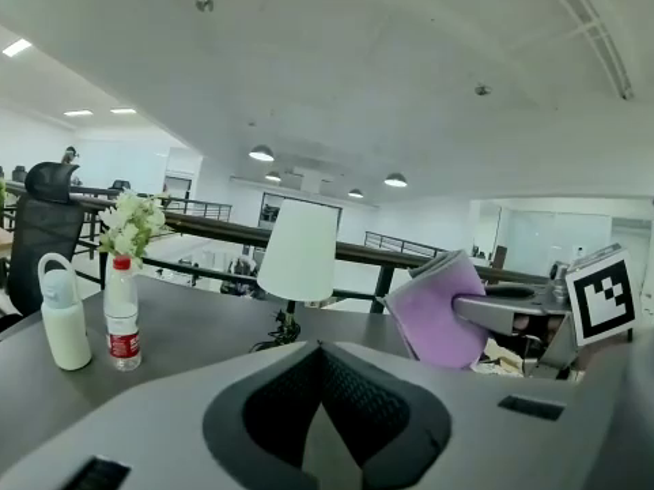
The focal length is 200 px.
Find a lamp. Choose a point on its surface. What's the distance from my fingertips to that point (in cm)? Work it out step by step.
Where the fingertips would meet: at (336, 331), depth ≈ 11.0 cm
Lamp: at (299, 252), depth ≈ 35.5 cm
Ahead = object depth - fingertip depth = 35.5 - 11.0 = 24.5 cm
Right of the fingertips ≈ -4.7 cm
Down from the fingertips ≈ -2.7 cm
Straight-line distance = sqrt(ahead^2 + right^2 + down^2) = sqrt(24.5^2 + (-4.7)^2 + (-2.7)^2) = 25.1 cm
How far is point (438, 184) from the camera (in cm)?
472.6
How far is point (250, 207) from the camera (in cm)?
740.8
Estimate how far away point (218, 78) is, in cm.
285.3
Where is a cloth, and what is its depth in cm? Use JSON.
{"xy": [437, 311], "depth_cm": 22.2}
